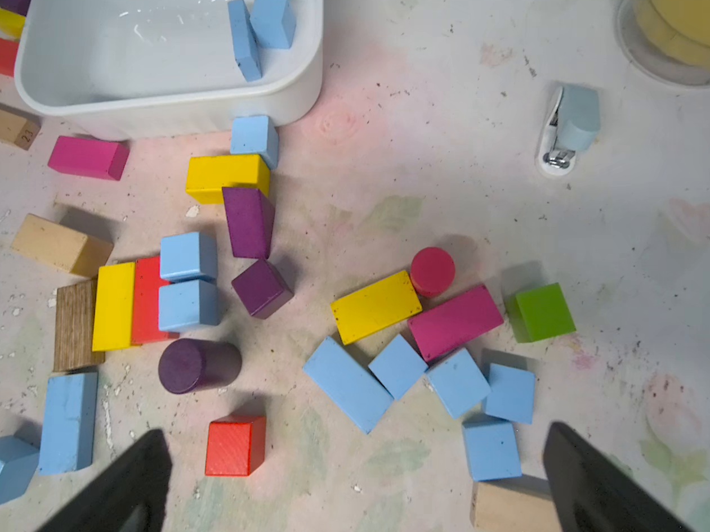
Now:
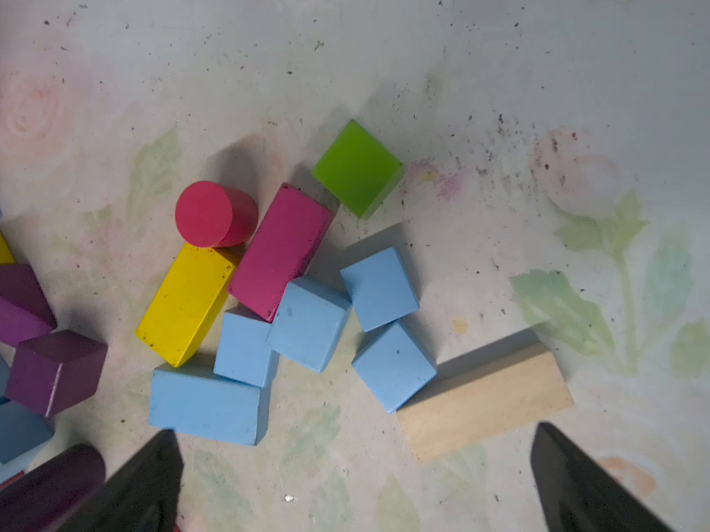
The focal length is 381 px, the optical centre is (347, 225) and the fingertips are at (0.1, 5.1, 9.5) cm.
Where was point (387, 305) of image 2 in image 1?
[509, 407]
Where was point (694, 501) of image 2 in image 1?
out of view
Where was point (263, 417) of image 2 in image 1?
[379, 419]
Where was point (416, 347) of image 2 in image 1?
[516, 449]
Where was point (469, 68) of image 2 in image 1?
[632, 299]
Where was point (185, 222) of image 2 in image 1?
[420, 266]
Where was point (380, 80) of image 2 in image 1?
[571, 266]
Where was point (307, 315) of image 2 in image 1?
[465, 377]
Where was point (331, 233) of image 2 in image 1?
[489, 333]
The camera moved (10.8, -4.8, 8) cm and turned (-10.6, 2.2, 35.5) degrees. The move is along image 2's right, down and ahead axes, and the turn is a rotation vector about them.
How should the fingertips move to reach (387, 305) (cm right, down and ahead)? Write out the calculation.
Match in image 1: (509, 407)
Lens distortion: small
With the camera's turn undone = (509, 407) rotated by (10.6, -2.2, -35.5) degrees = (537, 216)
Shift in x = 537 - 387 = 150 px
Pixels from centre = 537 - 347 = 190 px
Depth = (focal length · move right - pixels from centre · move ahead) / shift = (381 · 10.8 - 190 · 8) / 150 = (4114.8 - 1520) / 150 = 2594.8 / 150 = 17.3 cm
Right of the camera ≈ 1.8 cm
Down from the camera ≈ 3.4 cm
From the fingertips = (right, down, depth) - fingertips = (1.8, 3.4, 17.3) - (0.1, 5.1, 9.5) = (1.7, -1.7, 7.8) cm
Is that point where the fingertips would close? no
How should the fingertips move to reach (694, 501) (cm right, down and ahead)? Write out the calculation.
Match in image 1: out of view, so can't triangulate
Depth by eye ≈ 16.8 cm
Right of the camera ≈ 15.4 cm
Down from the camera ≈ 11.4 cm
From the fingertips = (right, down, depth) - fingertips = (15.4, 11.4, 16.8) - (0.1, 5.1, 9.5) = (15.3, 6.3, 7.3) cm
Is that point where the fingertips would close? no
